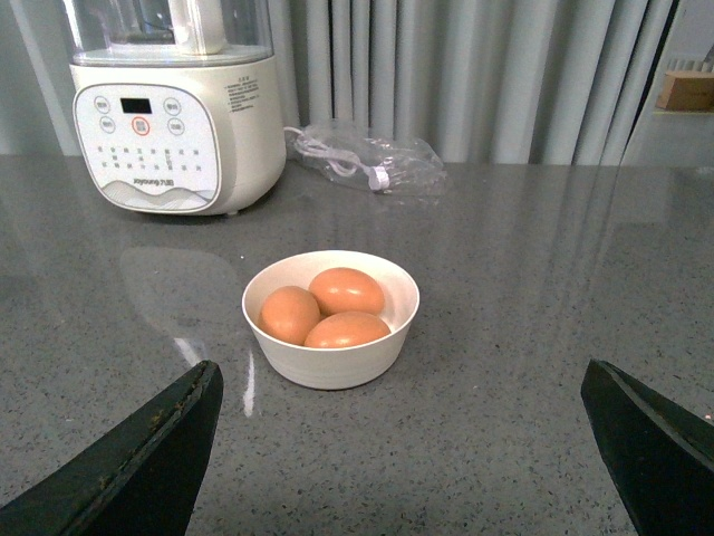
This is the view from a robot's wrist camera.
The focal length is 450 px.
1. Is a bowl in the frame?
yes
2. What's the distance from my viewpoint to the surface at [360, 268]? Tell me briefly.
Measured from the camera, the surface at [360, 268] is 34.5 centimeters away.
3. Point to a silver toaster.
I can't spot any silver toaster.
